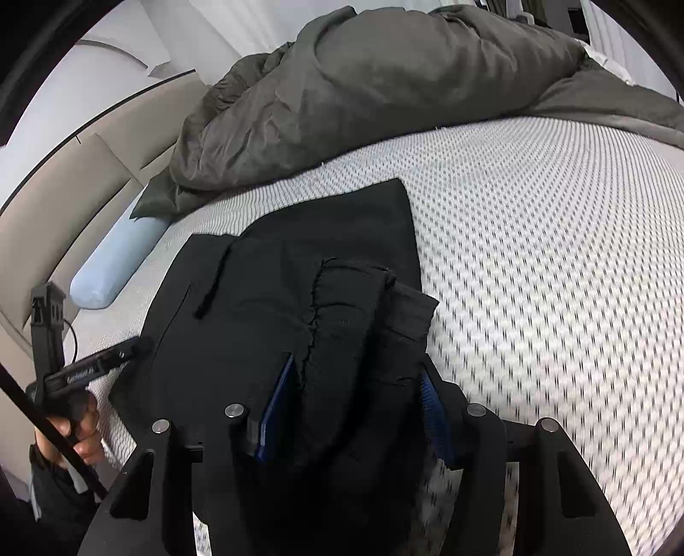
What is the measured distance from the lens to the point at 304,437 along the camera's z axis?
0.339 feet

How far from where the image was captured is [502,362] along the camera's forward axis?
0.109 m

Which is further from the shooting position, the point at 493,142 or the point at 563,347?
the point at 493,142

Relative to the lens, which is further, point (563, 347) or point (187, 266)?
point (187, 266)

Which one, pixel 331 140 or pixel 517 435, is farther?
pixel 331 140

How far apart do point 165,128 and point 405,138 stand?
1351 mm

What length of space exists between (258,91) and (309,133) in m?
0.225

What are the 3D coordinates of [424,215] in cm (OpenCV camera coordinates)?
(5.8, -6.4, 20.1)

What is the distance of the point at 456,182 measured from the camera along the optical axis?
0.217 m

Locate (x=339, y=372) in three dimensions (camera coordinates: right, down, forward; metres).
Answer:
(-0.006, 0.036, 0.116)

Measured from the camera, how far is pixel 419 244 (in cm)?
18.1

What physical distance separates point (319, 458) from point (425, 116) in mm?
415

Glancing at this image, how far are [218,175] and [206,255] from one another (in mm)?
359

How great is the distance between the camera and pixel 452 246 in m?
0.168

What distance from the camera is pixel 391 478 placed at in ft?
0.317

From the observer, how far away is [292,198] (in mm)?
348

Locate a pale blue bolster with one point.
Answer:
(115, 269)

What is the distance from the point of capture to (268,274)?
181 millimetres
